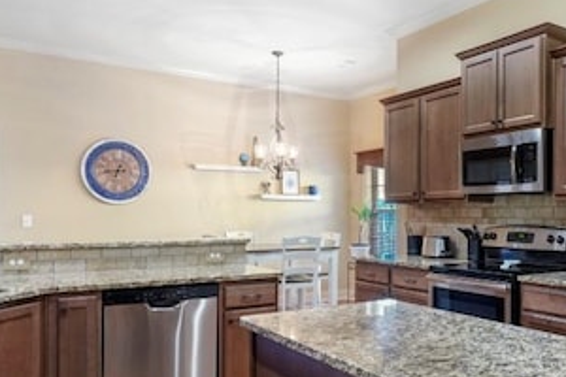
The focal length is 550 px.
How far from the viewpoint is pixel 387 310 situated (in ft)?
6.42

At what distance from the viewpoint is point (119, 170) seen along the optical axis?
21.6 feet

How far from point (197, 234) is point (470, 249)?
379 centimetres

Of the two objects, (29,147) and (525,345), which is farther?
(29,147)

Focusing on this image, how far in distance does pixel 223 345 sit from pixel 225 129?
4.07 m

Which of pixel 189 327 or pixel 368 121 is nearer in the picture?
pixel 189 327

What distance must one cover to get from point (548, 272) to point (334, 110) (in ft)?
16.2

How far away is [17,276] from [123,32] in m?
2.97

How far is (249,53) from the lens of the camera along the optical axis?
621cm

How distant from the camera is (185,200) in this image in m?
6.91

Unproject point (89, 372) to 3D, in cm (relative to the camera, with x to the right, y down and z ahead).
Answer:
(-105, 104, 327)

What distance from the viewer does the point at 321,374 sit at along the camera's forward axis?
155 cm

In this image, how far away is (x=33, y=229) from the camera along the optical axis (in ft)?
20.3

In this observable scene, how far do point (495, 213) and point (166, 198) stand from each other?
4004 millimetres

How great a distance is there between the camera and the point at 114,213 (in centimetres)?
655

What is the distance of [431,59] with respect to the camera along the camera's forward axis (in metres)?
4.88

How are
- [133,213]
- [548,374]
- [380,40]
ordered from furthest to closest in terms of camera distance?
1. [133,213]
2. [380,40]
3. [548,374]

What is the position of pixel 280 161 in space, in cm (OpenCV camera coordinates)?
(2, -33, 719)

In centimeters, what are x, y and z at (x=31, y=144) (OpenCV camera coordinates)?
(-247, -42, 623)

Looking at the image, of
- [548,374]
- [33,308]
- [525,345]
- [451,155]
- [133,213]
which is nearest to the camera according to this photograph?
[548,374]

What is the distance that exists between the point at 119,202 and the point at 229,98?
185cm

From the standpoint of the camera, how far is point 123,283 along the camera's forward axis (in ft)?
10.8
